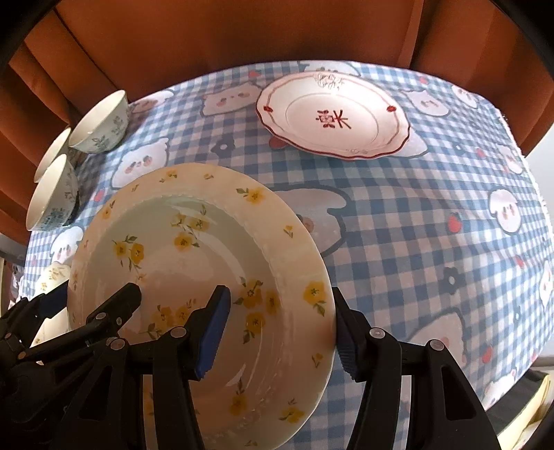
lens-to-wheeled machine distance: not in view
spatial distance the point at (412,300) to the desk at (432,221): 8.6 centimeters
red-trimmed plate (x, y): (332,117)
